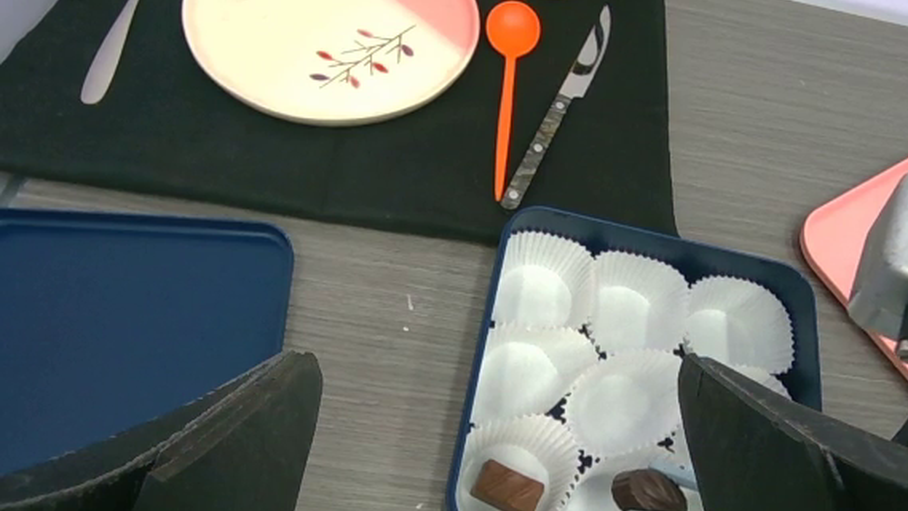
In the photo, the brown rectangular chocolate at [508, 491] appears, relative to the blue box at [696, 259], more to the left.
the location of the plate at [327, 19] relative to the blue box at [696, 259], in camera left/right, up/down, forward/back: 24.5 cm to the left, 17.9 cm up and 7.7 cm forward
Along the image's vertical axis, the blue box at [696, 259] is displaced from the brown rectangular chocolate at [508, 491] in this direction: up.
